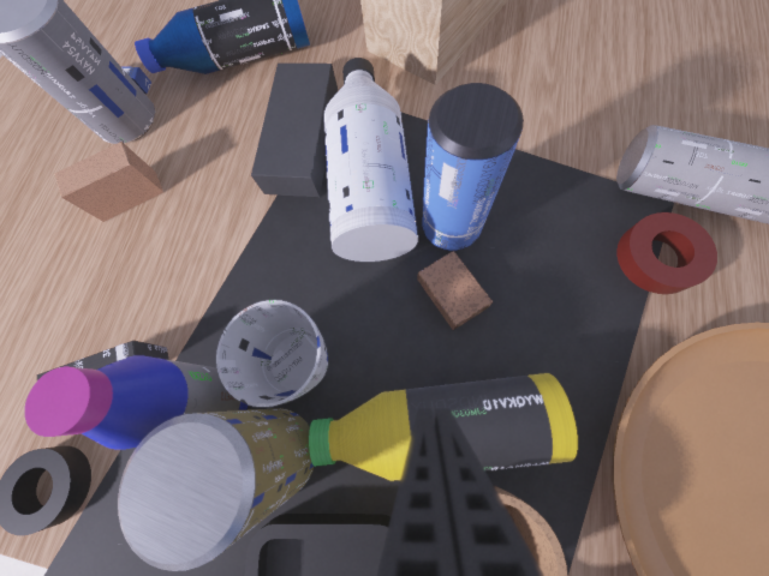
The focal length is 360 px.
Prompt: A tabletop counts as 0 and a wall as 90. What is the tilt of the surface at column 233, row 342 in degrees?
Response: 84

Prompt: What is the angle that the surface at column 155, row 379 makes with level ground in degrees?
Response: 67

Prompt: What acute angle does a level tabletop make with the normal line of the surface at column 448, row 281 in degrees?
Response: 90

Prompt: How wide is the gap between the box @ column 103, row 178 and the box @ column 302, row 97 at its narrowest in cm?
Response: 11

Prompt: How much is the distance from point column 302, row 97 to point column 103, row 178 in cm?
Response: 19

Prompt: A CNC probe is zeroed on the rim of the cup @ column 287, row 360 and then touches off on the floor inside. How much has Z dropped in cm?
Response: 7

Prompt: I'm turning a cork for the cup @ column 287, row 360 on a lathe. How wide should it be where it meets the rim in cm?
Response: 6

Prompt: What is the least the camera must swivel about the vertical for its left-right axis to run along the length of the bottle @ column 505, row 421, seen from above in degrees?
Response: 6

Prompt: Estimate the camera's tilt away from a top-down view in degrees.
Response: 18

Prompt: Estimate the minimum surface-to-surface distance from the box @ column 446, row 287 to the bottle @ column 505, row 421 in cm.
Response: 4

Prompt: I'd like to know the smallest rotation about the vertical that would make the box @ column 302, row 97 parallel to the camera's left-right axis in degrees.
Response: 84

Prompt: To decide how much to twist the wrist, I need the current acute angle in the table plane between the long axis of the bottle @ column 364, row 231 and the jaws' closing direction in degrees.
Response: 84

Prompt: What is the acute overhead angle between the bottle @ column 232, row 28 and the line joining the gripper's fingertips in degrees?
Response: 17

